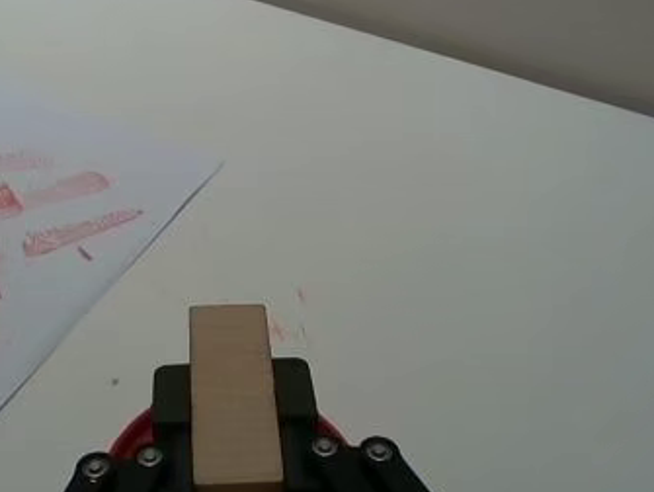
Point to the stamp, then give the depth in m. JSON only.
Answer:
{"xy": [231, 403], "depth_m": 0.152}

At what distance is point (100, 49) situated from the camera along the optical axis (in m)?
0.316

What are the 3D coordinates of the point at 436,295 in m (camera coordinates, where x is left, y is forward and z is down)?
(-0.033, 0.246, 0.015)

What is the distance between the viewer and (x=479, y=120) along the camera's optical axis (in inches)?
12.31

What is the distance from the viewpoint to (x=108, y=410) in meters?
0.200

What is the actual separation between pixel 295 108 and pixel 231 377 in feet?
0.554

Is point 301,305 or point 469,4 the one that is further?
point 469,4

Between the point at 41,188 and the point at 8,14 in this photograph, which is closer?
the point at 41,188

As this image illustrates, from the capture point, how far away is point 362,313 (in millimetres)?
236

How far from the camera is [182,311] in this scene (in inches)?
8.92

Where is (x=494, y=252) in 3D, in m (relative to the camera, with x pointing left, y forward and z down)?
(-0.054, 0.263, 0.002)

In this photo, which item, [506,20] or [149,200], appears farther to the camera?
[506,20]

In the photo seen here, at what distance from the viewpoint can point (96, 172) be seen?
0.263 m

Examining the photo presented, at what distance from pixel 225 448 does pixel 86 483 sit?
0.086ft

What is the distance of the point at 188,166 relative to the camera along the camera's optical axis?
0.272m

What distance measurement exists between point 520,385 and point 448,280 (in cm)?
4.0

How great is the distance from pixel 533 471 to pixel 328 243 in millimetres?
91

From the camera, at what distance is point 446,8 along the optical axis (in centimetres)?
33.9
